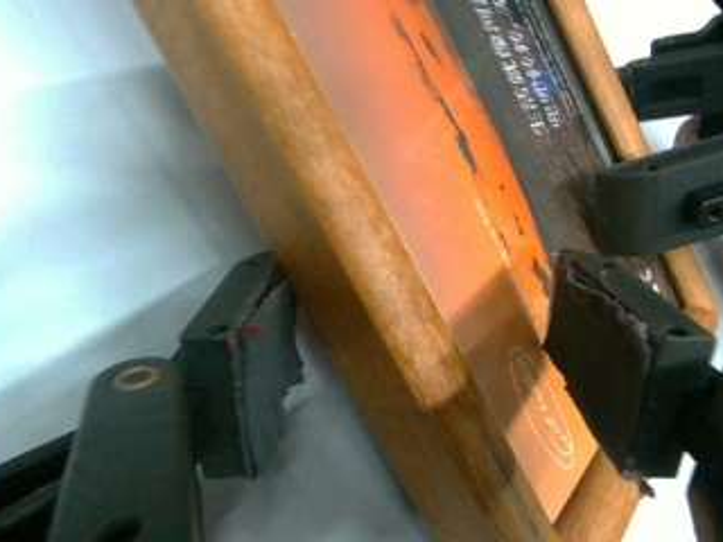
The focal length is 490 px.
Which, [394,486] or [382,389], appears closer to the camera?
[382,389]

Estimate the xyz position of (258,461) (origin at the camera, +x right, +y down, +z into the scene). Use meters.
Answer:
(-0.015, 0.028, 0.072)

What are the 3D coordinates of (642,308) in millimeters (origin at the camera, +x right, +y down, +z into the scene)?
(43, 6, 73)

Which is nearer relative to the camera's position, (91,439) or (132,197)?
(91,439)

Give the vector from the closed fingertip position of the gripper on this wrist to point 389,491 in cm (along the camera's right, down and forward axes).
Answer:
(-0.7, 4.9, 0.1)

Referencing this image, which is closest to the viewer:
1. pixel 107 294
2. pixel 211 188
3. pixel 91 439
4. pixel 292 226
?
pixel 91 439

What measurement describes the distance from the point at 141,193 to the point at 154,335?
33mm

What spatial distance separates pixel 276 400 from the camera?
0.263 feet

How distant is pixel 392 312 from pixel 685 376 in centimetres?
4.2

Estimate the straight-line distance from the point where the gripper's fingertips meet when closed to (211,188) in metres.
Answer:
0.055

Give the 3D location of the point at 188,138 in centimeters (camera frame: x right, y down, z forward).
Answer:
(-4.3, -3.3, 12.3)

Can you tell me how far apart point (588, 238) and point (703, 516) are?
0.100m

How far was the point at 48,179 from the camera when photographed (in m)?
0.104

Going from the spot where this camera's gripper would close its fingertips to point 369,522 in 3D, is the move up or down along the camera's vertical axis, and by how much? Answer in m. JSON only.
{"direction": "down", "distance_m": 0.053}

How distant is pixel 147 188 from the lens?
0.367 ft

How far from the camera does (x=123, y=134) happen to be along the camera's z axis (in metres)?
0.115

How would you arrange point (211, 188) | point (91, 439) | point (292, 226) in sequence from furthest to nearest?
point (211, 188) → point (292, 226) → point (91, 439)

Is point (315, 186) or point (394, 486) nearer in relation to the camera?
point (315, 186)

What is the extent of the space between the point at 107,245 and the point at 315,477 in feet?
0.216

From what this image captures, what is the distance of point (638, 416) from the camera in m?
0.070

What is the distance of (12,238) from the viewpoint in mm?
96

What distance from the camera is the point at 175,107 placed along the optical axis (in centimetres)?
12.5

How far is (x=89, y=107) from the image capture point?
0.114 metres

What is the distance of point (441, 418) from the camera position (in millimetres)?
73

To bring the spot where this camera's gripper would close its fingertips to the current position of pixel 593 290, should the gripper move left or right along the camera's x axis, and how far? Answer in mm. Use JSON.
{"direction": "right", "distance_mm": 26}

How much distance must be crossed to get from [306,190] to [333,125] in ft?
0.039

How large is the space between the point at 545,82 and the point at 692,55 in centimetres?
5.4
